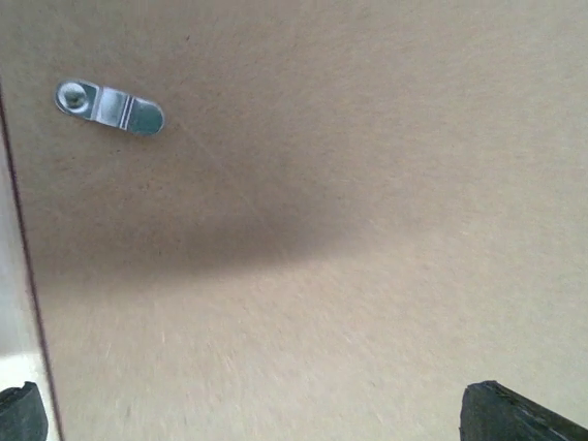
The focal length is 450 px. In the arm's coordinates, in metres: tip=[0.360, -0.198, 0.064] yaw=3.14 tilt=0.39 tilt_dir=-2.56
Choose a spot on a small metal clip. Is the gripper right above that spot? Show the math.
Small metal clip: at (98, 103)
Where the gripper would land: (197, 321)
Gap right in the image: about -0.024 m
Gap up in the image: about 0.067 m
Image right, in the arm's axes = (cos(yaw), sin(yaw)) = (cos(3.14), sin(3.14)) = (-1.000, 0.002)
Image up, in the arm's axes = (-sin(yaw), cos(yaw)) = (-0.002, -1.000)
Move = gap right * image right + gap up * image up = -0.024 * (-1.000, 0.002) + 0.067 * (-0.002, -1.000) = (0.024, -0.067) m
Target = tip + move = (0.360, -0.198) + (0.024, -0.067) = (0.384, -0.265) m
Length of the move = sqrt(0.024^2 + (-0.067)^2) = 0.071 m
Lined up (within 0.02 m)? 0.071 >= 0.02, so no
